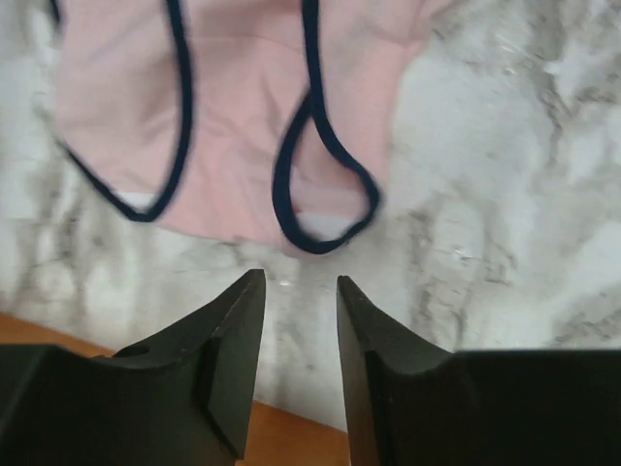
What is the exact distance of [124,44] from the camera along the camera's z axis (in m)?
0.198

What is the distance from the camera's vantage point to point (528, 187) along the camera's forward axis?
183 millimetres

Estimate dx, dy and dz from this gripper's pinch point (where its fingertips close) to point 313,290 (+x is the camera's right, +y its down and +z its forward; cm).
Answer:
(0.7, 1.0, 5.7)

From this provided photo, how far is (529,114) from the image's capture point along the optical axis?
0.581ft

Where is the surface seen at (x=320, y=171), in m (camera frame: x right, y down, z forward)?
(0.004, -0.034, 0.195)

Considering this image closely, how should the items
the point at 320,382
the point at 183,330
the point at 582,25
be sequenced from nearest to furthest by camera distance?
the point at 183,330 < the point at 582,25 < the point at 320,382

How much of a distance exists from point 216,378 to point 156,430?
0.077 feet

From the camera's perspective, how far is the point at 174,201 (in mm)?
209

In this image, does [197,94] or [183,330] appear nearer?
[183,330]

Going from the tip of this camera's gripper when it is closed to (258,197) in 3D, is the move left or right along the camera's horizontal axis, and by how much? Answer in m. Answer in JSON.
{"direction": "left", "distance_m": 0.023}

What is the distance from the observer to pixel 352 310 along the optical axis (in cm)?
10.2

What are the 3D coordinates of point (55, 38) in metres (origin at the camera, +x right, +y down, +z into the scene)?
(-0.139, -0.108, 0.203)

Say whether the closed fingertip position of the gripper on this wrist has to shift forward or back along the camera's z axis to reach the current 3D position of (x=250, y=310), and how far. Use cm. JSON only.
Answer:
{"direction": "back", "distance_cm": 3.1}

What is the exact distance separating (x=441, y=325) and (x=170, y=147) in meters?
0.173

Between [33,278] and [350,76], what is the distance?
0.723 ft

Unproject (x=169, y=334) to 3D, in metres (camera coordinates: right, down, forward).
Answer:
(-0.032, 0.022, 0.085)

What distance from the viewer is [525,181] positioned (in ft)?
0.598

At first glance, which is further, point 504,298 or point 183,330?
point 504,298

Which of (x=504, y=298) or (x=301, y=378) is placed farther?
(x=301, y=378)

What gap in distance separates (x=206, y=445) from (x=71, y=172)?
0.198m

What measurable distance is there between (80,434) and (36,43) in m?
0.243

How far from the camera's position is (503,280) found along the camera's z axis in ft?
0.627

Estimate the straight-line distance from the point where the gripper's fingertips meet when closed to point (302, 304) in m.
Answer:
0.062

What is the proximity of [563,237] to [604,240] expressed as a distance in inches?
0.75

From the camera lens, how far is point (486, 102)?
0.587ft

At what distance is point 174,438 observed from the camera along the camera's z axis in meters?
0.063

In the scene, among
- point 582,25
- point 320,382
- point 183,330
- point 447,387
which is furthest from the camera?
point 320,382
